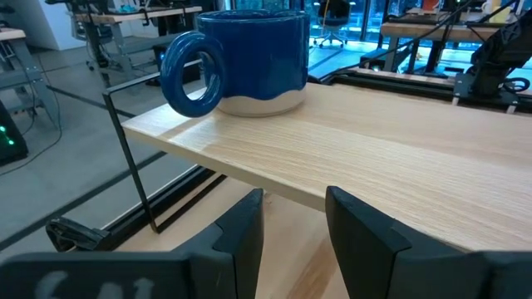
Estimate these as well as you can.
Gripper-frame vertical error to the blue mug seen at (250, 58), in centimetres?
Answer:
Up 5.2 cm.
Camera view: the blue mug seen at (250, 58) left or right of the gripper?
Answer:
Left.
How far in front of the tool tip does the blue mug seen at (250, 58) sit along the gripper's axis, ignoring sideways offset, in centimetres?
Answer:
14.4 cm.
